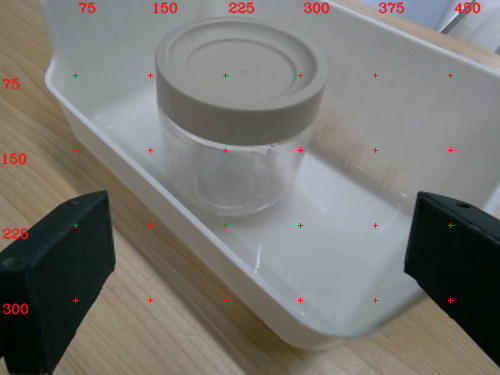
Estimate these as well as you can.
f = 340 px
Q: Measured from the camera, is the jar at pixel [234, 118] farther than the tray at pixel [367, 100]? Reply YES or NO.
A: NO
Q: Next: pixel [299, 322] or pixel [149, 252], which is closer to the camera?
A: pixel [299, 322]
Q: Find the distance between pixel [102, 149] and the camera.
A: 0.183 metres
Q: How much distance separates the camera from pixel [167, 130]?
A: 0.160 metres
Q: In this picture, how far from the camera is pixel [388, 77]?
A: 0.198 metres
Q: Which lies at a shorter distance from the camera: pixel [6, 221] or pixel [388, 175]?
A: pixel [6, 221]
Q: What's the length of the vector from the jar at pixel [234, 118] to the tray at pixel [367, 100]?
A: 0.115 metres
